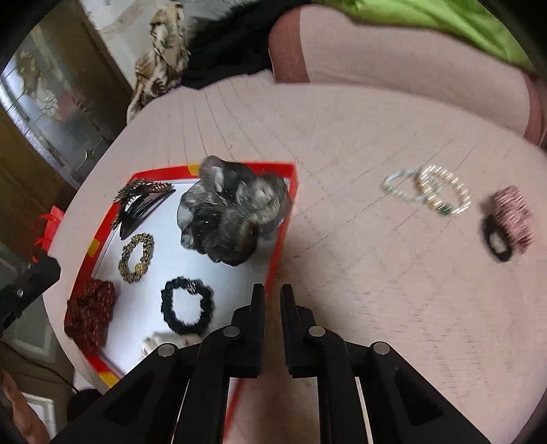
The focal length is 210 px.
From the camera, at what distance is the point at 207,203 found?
16.3 cm

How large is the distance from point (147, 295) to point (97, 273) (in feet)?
0.429

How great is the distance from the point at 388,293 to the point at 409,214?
0.284 ft

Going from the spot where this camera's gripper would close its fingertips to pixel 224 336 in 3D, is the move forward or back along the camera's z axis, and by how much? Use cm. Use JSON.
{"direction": "back", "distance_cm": 5.6}

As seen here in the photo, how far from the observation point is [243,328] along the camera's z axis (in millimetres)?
82

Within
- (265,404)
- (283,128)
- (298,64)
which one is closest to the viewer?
(265,404)

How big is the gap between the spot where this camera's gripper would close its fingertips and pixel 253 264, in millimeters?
58

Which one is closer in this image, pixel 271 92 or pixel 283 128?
pixel 283 128

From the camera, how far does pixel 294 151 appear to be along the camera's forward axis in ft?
0.836

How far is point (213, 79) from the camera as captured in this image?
0.455 m

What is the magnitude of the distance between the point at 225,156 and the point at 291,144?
3.79 inches

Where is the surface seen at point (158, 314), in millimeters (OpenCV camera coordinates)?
(-109, 77, 175)

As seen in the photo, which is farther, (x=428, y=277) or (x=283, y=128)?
(x=283, y=128)

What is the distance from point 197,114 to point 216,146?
17.1 centimetres

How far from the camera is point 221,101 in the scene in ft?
1.293

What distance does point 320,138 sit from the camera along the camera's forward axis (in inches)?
10.13

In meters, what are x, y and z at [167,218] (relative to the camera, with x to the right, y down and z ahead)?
(-0.130, -0.023, 0.241)

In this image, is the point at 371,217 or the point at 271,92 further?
the point at 271,92

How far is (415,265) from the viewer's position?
15.4cm

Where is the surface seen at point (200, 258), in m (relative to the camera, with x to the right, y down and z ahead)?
(-0.069, 0.022, 0.199)

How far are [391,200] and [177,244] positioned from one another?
23.3 centimetres

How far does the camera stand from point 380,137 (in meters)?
0.236

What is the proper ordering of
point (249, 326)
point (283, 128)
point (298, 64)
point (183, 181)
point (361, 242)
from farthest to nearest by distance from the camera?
point (298, 64)
point (283, 128)
point (183, 181)
point (361, 242)
point (249, 326)

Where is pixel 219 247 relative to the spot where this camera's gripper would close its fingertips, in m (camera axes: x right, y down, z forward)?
(-0.040, -0.028, 0.028)

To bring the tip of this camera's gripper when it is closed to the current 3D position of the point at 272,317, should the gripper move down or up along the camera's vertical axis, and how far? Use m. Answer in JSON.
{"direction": "down", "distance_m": 0.030}

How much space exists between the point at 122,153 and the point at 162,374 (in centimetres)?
59.1

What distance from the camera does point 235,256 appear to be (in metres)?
0.161
